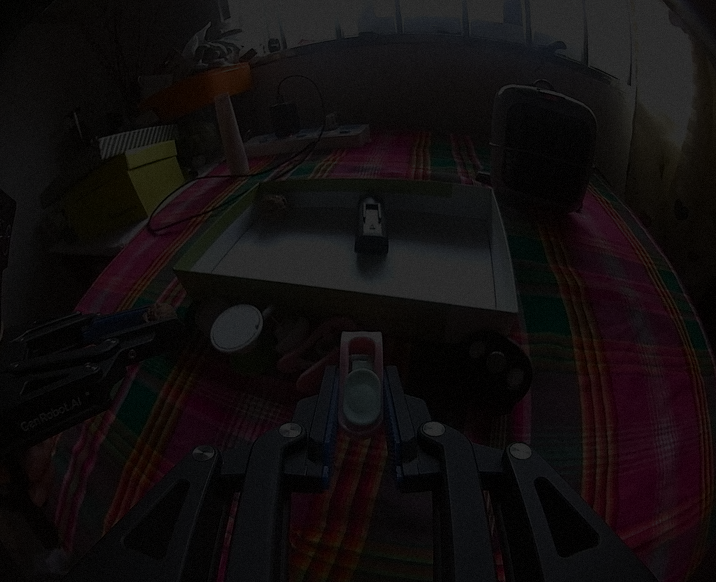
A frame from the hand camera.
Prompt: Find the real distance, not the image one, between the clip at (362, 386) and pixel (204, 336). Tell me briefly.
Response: 145 millimeters

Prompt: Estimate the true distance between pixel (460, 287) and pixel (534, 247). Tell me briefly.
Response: Close to 98 millimeters.

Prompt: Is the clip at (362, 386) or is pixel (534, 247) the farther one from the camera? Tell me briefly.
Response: Farther: pixel (534, 247)

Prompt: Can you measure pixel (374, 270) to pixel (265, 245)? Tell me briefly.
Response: Somewhere around 109 millimeters.

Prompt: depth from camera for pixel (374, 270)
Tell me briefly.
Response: Approximately 214 millimeters.

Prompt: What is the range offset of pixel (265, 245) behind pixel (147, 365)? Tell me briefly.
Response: Just about 80 millimeters.

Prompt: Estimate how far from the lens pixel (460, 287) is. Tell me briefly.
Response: Somewhere near 194 millimeters.

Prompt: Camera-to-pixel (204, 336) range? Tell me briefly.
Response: Depth: 189 millimeters.

